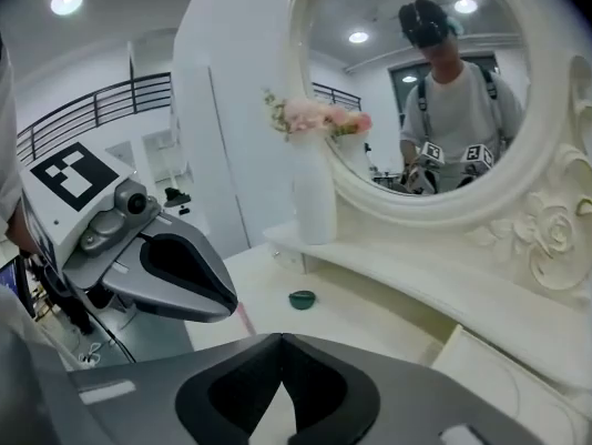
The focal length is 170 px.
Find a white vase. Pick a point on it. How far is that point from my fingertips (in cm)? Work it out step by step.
Where the fingertips would meet: pixel (272, 326), depth ≈ 10.7 cm
White vase: pixel (313, 186), depth ≈ 34.2 cm
Forward = object depth − fingertip depth = 34.2 − 10.7 = 23.5 cm
Right of the fingertips ≈ 7.1 cm
Down from the fingertips ≈ -18.3 cm
Distance = √(forward² + right² + down²) = √(23.5² + 7.1² + (-18.3)²) = 30.6 cm
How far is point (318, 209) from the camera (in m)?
0.351
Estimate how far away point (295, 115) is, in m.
0.277
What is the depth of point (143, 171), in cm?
223.8
